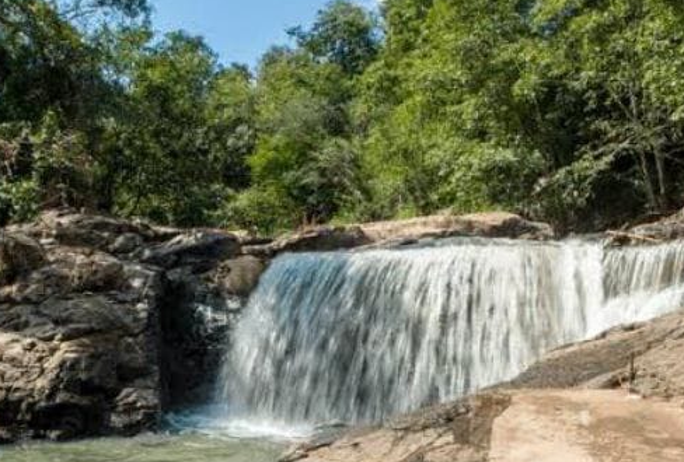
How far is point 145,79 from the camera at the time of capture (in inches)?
755

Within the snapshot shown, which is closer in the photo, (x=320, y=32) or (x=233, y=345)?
(x=233, y=345)

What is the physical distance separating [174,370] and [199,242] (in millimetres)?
2420

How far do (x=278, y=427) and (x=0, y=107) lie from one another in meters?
10.4

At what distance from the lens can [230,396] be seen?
12359mm

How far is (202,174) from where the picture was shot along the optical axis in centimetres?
2068

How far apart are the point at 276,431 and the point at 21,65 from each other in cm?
1022

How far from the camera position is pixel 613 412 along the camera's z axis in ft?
14.4

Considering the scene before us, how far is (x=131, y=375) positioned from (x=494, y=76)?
453 inches

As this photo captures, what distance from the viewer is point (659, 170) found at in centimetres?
1604

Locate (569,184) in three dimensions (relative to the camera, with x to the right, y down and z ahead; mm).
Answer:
(5041, -1041, 17269)

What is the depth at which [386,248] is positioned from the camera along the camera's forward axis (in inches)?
546

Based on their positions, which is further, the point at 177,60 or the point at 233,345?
the point at 177,60

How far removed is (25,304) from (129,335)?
4.97 feet

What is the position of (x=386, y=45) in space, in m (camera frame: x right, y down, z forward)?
(1.76, -7.38, 30.89)

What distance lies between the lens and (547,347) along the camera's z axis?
33.5 ft

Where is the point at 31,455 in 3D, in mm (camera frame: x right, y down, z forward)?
(-3488, 2524, 8977)

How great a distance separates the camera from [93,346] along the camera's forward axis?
35.0ft

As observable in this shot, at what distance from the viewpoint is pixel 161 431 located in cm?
1029

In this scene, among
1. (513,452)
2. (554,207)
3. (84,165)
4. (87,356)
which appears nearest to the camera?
(513,452)

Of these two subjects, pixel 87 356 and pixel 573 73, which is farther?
pixel 573 73

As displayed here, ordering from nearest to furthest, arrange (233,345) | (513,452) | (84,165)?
(513,452)
(233,345)
(84,165)

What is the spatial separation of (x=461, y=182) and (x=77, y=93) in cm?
915
